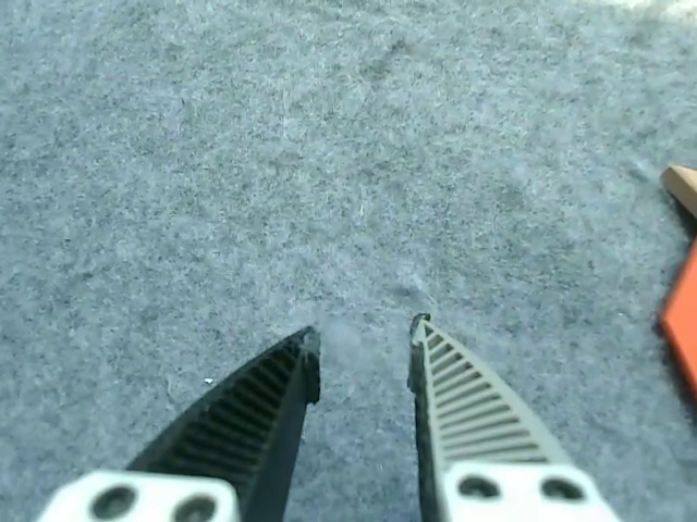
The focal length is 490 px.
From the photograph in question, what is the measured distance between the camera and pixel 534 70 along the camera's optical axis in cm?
17.0

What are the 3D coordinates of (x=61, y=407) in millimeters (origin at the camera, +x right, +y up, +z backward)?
(-98, -50, -168)

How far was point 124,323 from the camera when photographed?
0.562ft

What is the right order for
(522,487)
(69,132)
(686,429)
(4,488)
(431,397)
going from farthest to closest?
(69,132) > (4,488) > (686,429) > (431,397) > (522,487)

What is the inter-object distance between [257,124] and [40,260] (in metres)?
0.094

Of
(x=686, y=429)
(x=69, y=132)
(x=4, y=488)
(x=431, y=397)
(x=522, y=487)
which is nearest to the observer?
(x=522, y=487)

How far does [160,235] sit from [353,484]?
10.7cm

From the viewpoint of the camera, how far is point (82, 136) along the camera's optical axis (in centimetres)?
18.9

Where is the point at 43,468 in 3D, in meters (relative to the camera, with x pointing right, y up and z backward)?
(-0.102, -0.069, -0.165)

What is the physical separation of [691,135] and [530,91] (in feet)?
0.172

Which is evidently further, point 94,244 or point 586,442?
point 94,244

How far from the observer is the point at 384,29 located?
0.180 meters

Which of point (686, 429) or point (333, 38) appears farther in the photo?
point (333, 38)

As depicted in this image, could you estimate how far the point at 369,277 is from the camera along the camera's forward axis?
0.162 m

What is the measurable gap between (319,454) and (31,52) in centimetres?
19.4

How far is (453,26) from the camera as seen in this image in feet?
0.580

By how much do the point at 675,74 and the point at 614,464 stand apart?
127 mm

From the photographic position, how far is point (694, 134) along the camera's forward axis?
159 mm

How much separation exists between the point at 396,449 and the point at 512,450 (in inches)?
3.03

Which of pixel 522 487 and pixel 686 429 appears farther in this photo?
pixel 686 429

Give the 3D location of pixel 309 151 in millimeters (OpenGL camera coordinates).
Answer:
(-14, 39, -175)

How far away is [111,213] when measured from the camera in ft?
0.593

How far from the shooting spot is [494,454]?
81 mm
